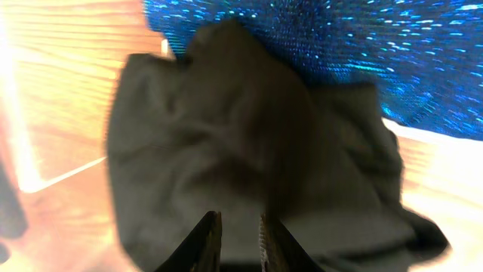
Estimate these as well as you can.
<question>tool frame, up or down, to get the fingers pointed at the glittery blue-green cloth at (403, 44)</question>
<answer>up</answer>
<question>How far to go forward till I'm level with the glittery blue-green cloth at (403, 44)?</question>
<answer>6.3 cm</answer>
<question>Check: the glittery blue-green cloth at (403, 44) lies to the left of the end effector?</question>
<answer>nope</answer>
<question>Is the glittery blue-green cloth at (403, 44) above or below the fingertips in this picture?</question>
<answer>above</answer>
